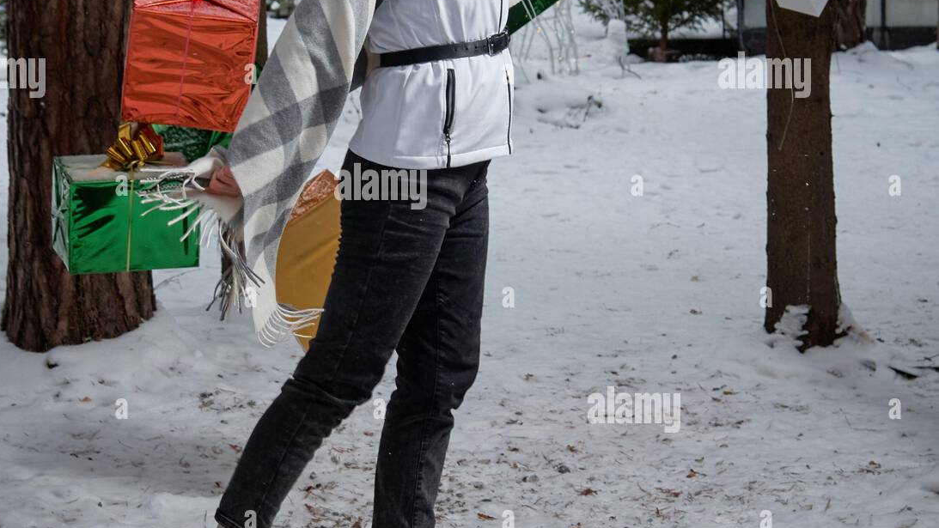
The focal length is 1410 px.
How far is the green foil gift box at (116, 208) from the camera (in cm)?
337.1
